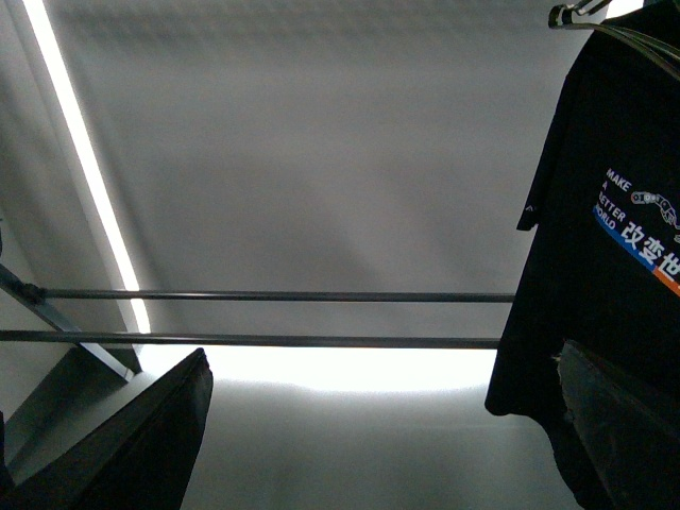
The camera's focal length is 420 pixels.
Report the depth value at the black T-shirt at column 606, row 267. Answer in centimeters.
About 62.8 centimeters.
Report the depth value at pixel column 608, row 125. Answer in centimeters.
About 58.0 centimeters.
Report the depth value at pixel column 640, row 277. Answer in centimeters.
About 56.8 centimeters.
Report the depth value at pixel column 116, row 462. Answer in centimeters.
About 6.4 centimeters.
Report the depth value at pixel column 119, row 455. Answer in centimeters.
About 6.5 centimeters.
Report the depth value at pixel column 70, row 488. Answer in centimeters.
About 5.9 centimeters.
